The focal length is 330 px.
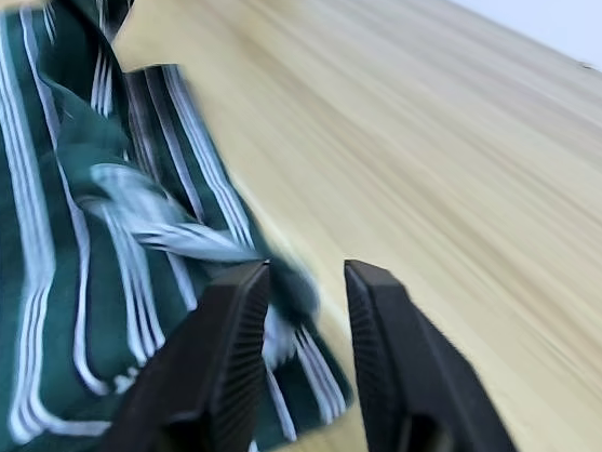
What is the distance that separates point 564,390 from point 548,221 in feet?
0.431

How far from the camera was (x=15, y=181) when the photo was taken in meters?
0.177

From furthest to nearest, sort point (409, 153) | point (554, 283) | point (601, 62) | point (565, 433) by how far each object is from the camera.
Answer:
point (601, 62)
point (409, 153)
point (554, 283)
point (565, 433)

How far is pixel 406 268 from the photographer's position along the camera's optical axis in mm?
188

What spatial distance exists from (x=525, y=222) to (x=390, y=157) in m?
0.108

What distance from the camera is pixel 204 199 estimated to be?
0.651 ft

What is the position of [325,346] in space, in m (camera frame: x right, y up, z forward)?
(0.011, -0.054, 0.144)

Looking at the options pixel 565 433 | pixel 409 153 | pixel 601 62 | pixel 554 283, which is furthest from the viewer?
pixel 601 62

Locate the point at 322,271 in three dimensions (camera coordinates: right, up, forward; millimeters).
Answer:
(12, -25, 177)

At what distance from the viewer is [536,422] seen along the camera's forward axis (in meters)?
0.139

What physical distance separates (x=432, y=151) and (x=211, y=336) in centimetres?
26.2

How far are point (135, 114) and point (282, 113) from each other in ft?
0.365

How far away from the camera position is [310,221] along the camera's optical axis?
203 mm

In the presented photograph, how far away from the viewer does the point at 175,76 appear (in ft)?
0.941

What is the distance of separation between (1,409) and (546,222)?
318 millimetres

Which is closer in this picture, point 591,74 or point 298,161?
point 298,161

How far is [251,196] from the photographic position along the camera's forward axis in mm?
209

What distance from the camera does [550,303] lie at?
0.186 m

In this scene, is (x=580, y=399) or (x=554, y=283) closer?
(x=580, y=399)

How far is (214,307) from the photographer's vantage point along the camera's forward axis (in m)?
0.072

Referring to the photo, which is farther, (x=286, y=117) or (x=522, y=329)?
(x=286, y=117)

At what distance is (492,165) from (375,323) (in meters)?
0.266

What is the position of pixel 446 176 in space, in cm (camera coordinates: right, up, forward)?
(11.4, 3.8, 25.6)
